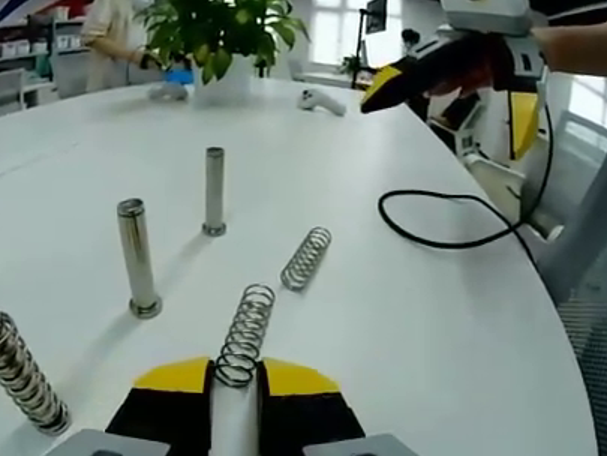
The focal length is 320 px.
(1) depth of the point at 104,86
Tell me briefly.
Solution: The camera sees the point at 104,86 at a depth of 1117 millimeters.
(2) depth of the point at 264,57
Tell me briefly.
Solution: The camera sees the point at 264,57 at a depth of 701 millimeters.
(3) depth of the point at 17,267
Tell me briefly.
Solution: The camera sees the point at 17,267 at a depth of 136 millimeters.
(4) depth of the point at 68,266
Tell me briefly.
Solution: The camera sees the point at 68,266 at a depth of 150 millimeters.
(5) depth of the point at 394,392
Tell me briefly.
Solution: The camera sees the point at 394,392 at a depth of 121 millimeters.
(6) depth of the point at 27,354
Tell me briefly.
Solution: The camera sees the point at 27,354 at a depth of 62 millimeters.
